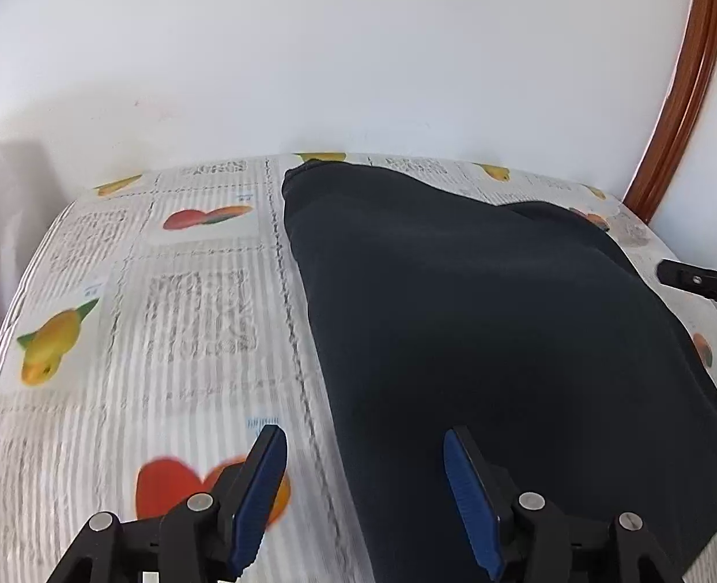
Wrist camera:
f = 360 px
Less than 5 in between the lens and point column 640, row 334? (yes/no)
no
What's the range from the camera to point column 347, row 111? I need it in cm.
approx. 39.3 cm
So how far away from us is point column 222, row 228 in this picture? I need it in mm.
approx. 290 mm
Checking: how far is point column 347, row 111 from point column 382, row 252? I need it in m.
approx. 0.271 m
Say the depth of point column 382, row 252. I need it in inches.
approx. 8.2 in
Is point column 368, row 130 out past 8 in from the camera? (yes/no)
yes
